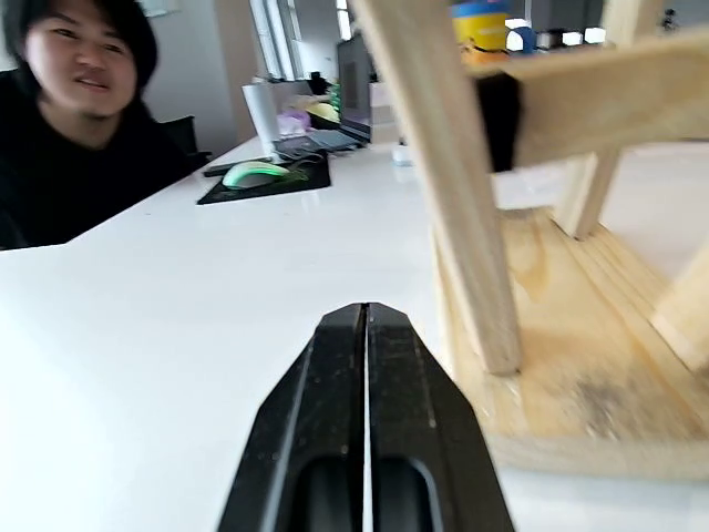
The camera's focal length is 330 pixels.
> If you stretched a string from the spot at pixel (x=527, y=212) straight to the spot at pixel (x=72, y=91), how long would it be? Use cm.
It comes to 72.9 cm.
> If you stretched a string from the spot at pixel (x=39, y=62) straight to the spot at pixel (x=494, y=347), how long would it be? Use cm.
It comes to 77.9 cm.
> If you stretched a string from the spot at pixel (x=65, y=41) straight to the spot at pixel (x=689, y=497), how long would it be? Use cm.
It comes to 85.2 cm.
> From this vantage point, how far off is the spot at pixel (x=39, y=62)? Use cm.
51.6 cm or so.
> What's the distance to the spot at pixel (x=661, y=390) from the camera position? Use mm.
142 mm, roughly.
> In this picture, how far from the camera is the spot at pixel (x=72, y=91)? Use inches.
Roughly 21.8 in from the viewpoint.
